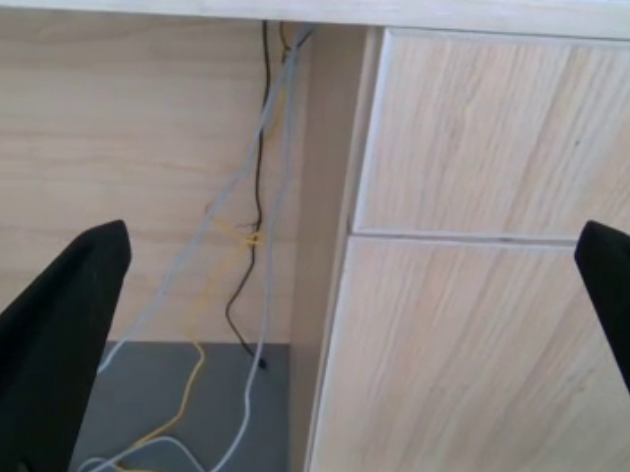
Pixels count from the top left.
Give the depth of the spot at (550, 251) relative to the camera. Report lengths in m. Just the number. 0.392
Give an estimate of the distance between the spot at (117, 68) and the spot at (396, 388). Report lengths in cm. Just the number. 56.6
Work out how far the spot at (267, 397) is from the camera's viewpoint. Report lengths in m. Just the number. 1.129
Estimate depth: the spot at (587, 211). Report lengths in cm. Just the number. 36.3
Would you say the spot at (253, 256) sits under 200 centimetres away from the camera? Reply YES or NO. YES.
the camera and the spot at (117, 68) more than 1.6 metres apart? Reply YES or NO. NO.
